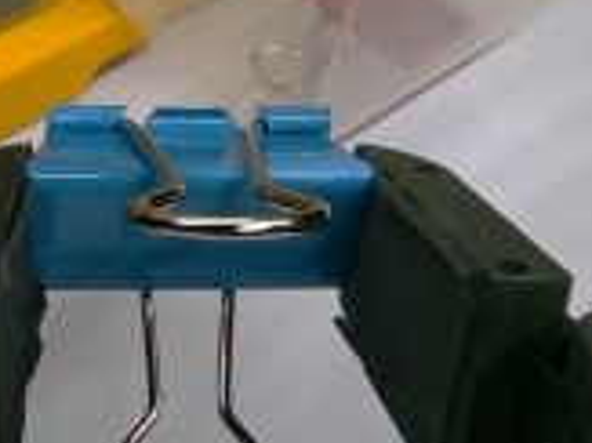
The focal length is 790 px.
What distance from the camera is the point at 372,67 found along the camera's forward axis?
184mm

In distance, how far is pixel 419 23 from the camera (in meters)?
0.185

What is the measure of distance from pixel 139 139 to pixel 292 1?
71mm

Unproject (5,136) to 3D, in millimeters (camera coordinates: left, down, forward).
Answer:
(81, -24, 210)

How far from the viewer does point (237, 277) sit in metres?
0.097

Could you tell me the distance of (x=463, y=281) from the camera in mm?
80

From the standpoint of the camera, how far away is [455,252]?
0.084 m

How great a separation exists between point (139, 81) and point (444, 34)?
0.283 feet

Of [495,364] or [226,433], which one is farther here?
[226,433]

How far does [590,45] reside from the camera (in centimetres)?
26.8

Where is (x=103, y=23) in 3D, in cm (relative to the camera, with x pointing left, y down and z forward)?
(5.2, -5.4, 20.9)

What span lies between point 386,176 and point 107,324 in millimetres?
106

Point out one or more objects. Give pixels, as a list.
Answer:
- blue binder clip (197, 197)

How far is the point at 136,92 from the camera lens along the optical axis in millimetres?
227

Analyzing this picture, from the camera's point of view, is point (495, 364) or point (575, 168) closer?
point (495, 364)

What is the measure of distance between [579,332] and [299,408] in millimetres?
113

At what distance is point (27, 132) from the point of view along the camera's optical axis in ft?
0.697

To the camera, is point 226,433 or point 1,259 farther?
point 226,433
